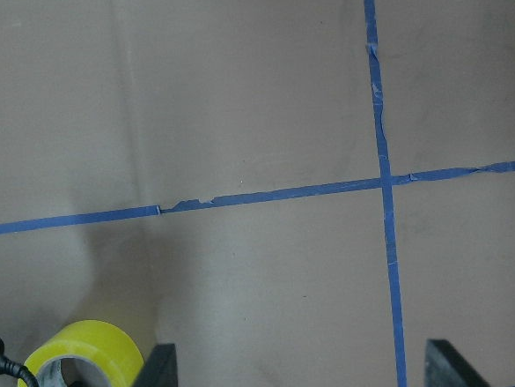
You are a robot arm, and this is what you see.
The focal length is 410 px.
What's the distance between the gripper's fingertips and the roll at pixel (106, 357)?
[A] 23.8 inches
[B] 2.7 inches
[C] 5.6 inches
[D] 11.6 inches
[D] 11.6 inches
